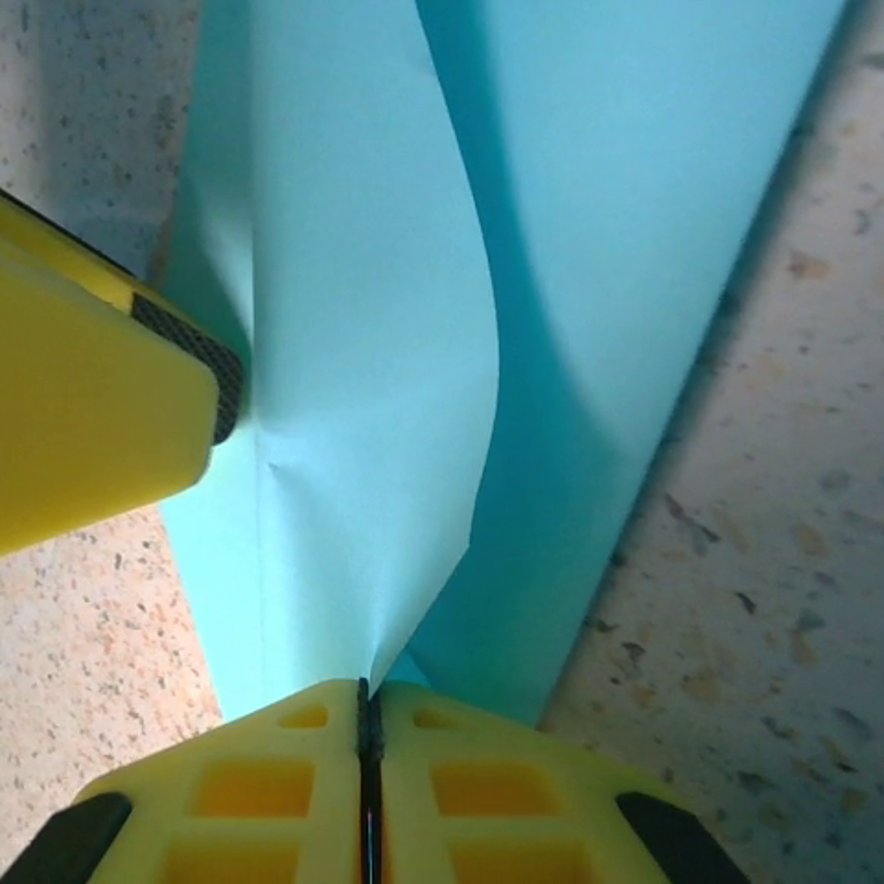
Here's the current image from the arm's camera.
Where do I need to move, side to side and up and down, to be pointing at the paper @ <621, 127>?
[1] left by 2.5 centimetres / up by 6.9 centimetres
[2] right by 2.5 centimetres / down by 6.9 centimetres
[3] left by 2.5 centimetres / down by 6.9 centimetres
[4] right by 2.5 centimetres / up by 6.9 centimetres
[4] right by 2.5 centimetres / up by 6.9 centimetres

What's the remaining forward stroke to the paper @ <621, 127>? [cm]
1.0 centimetres

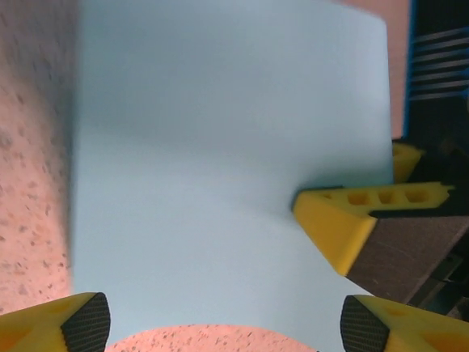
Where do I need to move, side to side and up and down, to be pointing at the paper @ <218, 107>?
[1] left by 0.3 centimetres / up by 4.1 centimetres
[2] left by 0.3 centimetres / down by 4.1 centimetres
[1] left by 0.3 centimetres / up by 4.1 centimetres

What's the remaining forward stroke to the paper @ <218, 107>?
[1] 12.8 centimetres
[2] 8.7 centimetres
[2] 8.7 centimetres

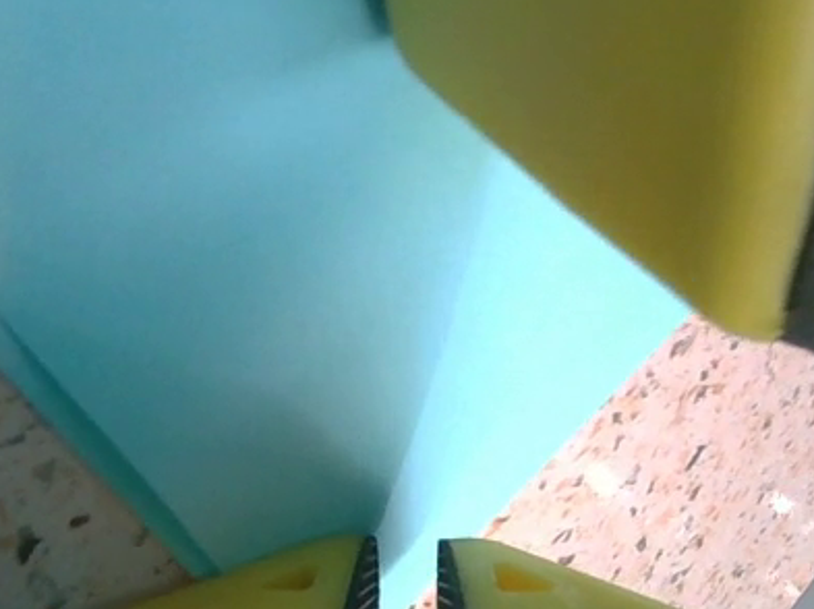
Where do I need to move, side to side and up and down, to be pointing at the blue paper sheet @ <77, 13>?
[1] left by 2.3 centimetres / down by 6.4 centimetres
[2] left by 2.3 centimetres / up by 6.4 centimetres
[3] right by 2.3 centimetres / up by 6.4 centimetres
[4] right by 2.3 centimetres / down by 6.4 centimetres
[2] left by 2.3 centimetres / up by 6.4 centimetres

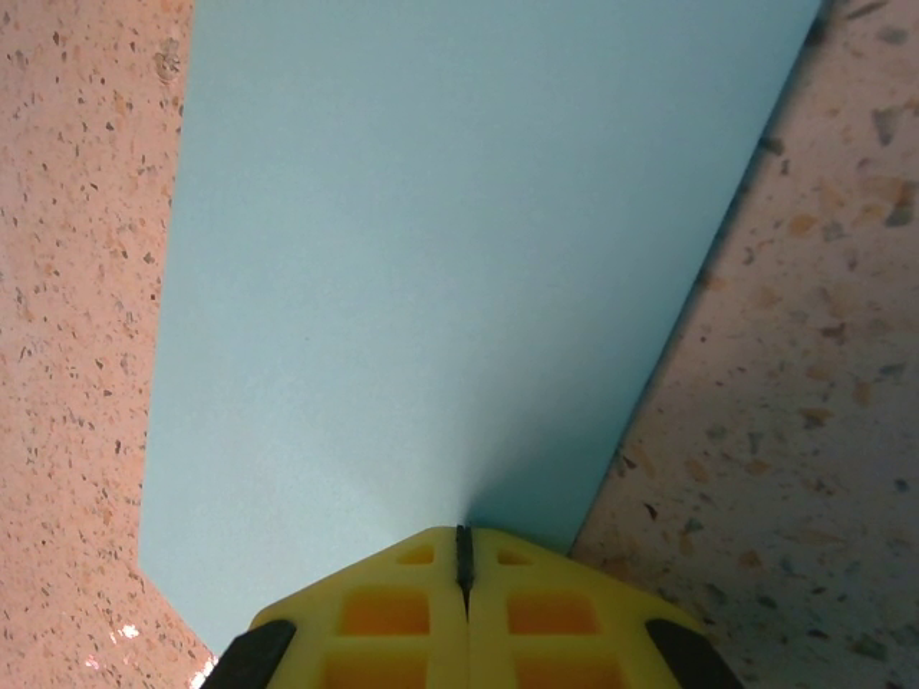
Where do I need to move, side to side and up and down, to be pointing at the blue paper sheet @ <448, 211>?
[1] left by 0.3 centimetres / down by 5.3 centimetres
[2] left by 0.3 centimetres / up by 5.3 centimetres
[2] left by 0.3 centimetres / up by 5.3 centimetres

